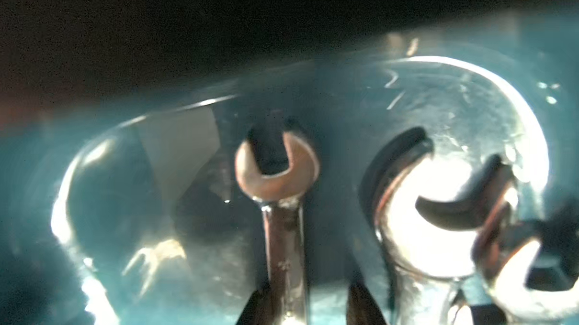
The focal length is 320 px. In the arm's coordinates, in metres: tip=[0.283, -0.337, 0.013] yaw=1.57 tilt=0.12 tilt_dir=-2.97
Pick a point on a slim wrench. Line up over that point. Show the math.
Slim wrench: at (278, 188)
Spot straight below the gripper: (312, 298)
Error right in the picture: about -0.007 m
Error up in the picture: about 0.038 m
Picture right, in the arm's axes = (cos(yaw), sin(yaw)) = (cos(1.57), sin(1.57)) = (0.001, 1.000)
Picture up, in the arm's axes = (-sin(yaw), cos(yaw)) = (-1.000, 0.001)
Move = error right * picture right + error up * picture up = -0.007 * (0.001, 1.000) + 0.038 * (-1.000, 0.001) = (-0.038, -0.007) m
New position = tip + move = (0.283, -0.337) + (-0.038, -0.007) = (0.245, -0.344) m
Length of the move = sqrt((-0.038)^2 + (-0.007)^2) = 0.039 m
Lined up to begin with (within 0.02 m)? 0.039 >= 0.02, so no
